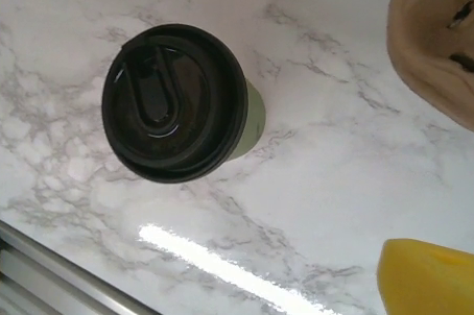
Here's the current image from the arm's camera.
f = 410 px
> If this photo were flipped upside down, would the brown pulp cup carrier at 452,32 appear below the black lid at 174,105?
Yes.
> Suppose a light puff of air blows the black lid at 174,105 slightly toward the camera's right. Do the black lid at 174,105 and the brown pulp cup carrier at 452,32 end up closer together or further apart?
Closer together.
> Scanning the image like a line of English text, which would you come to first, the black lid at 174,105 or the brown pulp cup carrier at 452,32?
The black lid.
